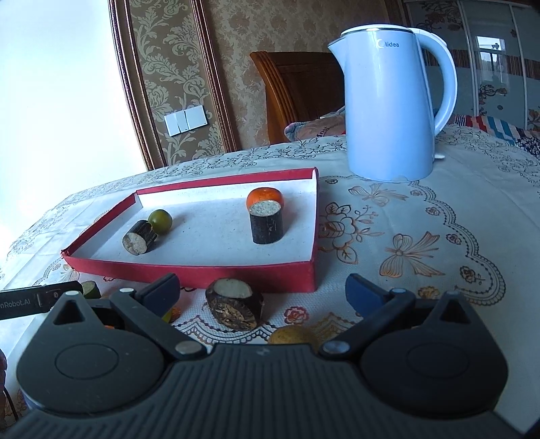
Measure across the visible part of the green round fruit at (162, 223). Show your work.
Physical size ≈ 3.3 cm
Opposite edges: (151, 212), (169, 230)
Size in the image = √((169 - 151)² + (230 - 212)²) = 25 px
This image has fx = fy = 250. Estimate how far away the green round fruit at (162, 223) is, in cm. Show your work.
Distance from the camera = focal length × physical size / size in the image = 250 × 3.3 / 25 = 33.0 cm
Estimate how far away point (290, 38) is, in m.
1.187
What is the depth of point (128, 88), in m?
0.756
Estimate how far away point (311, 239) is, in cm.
24.6
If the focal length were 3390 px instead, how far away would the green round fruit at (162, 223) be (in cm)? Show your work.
Distance from the camera = focal length × physical size / size in the image = 3390 × 3.3 / 25 = 447.5 cm
